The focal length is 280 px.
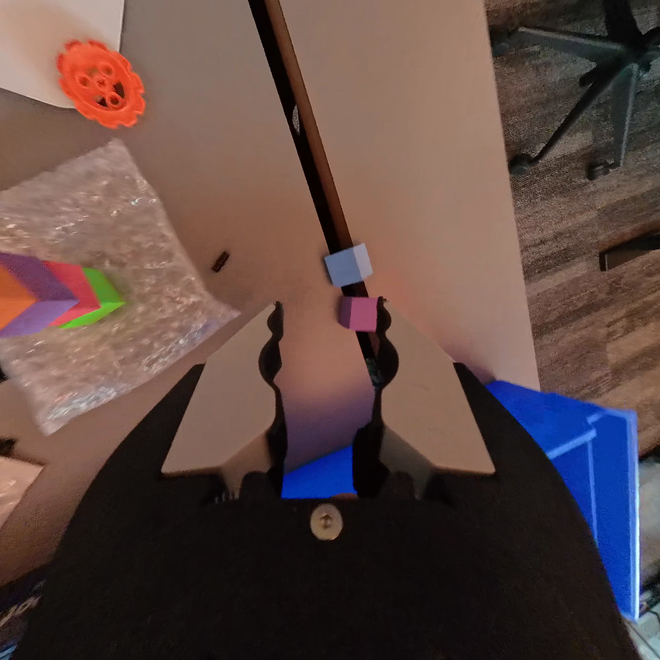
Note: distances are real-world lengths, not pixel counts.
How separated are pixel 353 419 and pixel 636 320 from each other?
6.088ft

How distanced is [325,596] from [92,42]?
0.862ft

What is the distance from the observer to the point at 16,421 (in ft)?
0.620

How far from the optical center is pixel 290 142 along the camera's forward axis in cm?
20.0

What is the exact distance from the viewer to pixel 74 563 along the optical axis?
47mm

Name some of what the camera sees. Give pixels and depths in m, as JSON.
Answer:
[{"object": "orange gear", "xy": [101, 84], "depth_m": 0.161}, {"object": "counter", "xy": [410, 143], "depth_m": 0.222}, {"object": "small pink block", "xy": [359, 314], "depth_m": 0.211}, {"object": "tower", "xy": [64, 296], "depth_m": 0.124}, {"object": "bubble wrap", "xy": [96, 221], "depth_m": 0.165}, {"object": "pale blue block", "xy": [348, 264], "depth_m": 0.207}]

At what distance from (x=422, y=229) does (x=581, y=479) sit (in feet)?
0.832

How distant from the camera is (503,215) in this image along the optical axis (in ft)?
0.834

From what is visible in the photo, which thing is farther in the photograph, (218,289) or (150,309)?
(218,289)

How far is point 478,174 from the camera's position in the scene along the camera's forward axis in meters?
0.241

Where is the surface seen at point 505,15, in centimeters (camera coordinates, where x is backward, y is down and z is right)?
(-93.9, -106.7, 59.6)

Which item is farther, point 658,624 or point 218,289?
point 658,624

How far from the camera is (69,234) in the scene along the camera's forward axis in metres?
0.162

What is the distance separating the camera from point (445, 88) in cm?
22.0

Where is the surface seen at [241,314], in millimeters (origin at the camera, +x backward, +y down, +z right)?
(-213, -12, -68)

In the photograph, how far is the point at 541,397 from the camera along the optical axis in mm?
233

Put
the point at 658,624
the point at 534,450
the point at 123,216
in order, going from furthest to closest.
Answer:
1. the point at 658,624
2. the point at 123,216
3. the point at 534,450

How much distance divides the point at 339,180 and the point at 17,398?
27.2 cm
